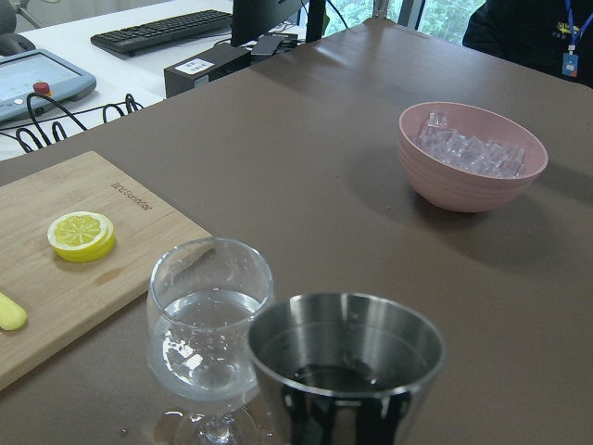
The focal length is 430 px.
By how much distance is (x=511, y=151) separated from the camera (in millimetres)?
615

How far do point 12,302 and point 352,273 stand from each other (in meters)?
0.344

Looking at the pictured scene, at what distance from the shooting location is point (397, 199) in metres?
0.617

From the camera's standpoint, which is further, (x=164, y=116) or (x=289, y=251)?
(x=164, y=116)

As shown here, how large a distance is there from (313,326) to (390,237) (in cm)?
36.5

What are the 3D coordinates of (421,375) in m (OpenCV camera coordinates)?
(0.051, 0.063, 0.179)

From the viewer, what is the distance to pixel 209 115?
2.412 ft

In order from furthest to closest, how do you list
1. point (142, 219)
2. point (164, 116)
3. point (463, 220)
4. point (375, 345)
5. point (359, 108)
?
point (359, 108)
point (164, 116)
point (463, 220)
point (142, 219)
point (375, 345)

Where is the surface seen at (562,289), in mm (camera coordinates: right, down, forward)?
(322, 78, 521)

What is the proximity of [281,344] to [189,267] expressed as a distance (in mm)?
73

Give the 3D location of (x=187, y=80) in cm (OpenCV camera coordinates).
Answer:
(-23.3, -30.9, 92.0)

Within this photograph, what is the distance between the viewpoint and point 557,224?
0.618 metres

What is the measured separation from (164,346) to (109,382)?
0.183 meters

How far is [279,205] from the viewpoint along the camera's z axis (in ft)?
1.899

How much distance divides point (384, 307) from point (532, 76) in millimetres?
1087

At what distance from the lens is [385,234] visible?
560 millimetres

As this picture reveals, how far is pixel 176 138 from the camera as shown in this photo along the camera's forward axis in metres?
0.670

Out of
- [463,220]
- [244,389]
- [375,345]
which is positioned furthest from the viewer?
[463,220]

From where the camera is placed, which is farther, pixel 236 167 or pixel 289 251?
pixel 236 167

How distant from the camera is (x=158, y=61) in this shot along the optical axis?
3.613ft

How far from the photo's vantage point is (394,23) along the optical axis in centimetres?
124.2

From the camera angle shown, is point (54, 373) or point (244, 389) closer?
point (244, 389)

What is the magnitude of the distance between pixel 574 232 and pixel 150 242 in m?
0.573
